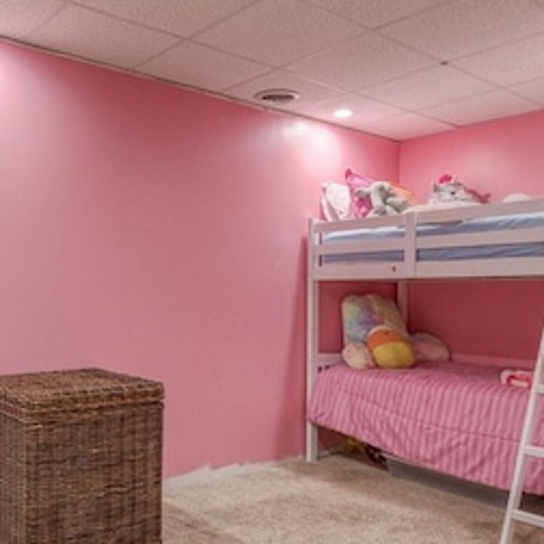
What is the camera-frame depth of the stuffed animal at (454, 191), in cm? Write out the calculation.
Edge pixels: (428, 198), (488, 197)
Real span across the view ≈ 38.9 cm
Apparent span = √((488 - 428)² + (198 - 197)²) = 60 px
Focal length ≈ 620 px
Depth = focal length × real span / apparent span = 620 × 38.9 / 60 = 402.0 cm
